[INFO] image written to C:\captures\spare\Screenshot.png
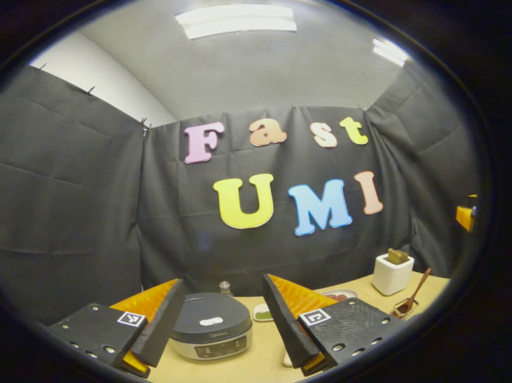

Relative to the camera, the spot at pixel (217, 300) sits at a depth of 39.6 cm.
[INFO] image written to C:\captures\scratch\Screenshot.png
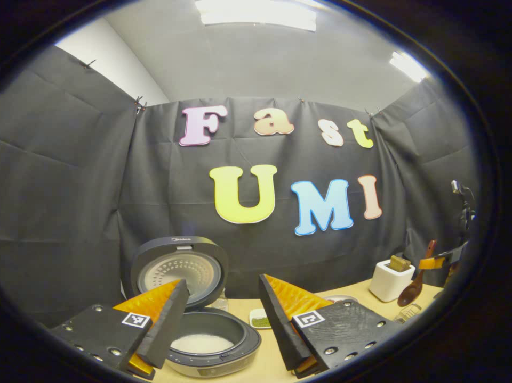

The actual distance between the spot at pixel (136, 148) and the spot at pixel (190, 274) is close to 100.2 cm.
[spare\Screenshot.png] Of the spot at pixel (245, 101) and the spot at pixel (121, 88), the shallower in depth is the spot at pixel (121, 88).
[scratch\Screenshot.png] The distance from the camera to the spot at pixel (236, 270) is 76.0 cm.
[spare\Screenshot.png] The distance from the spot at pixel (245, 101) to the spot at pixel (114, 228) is 303.0 cm.
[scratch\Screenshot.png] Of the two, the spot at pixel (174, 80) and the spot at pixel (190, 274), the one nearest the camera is the spot at pixel (190, 274).
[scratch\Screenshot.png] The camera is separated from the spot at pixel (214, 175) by 88.4 cm.
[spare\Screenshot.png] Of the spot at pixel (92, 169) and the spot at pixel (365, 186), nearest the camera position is the spot at pixel (92, 169).
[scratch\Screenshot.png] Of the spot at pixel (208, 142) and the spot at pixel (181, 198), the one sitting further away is the spot at pixel (208, 142).
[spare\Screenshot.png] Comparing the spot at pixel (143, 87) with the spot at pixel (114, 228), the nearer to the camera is the spot at pixel (114, 228).
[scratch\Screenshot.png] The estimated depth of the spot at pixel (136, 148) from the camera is 89.2 cm.
